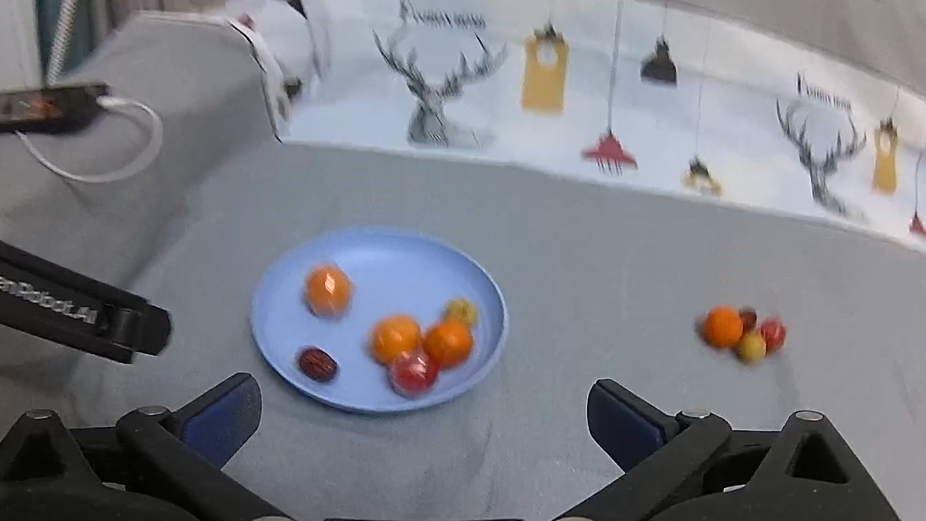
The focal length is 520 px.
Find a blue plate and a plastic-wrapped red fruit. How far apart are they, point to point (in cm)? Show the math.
Blue plate: pixel (401, 272), depth ≈ 45.2 cm
Plastic-wrapped red fruit: pixel (412, 374), depth ≈ 34.5 cm
Offset across the image ≈ 6.9 cm
Depth offset = 45.2 - 34.5 = 10.7 cm
Total distance = sqrt(offset across the image^2 + depth offset^2) = sqrt(6.9^2 + 10.7^2) = 12.7 cm
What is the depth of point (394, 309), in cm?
41.9
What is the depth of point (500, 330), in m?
0.384
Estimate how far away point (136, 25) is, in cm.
53.5
